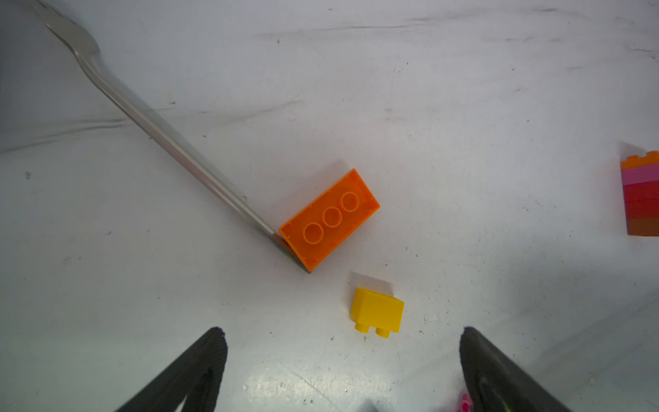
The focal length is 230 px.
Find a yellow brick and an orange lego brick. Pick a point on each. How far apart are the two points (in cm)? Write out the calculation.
Yellow brick: pixel (376, 311), depth ≈ 15.1 cm
Orange lego brick: pixel (328, 220), depth ≈ 15.2 cm
Gap across the image ≈ 6.3 cm
Depth gap = 15.2 - 15.1 = 0.1 cm
Total distance = √(gap across the image² + depth gap²) = √(6.3² + 0.1²) = 6.3 cm
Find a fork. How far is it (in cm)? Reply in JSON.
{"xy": [74, 36], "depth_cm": 12.7}
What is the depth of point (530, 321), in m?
0.214
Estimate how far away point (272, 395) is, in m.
0.141
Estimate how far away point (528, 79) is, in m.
0.247
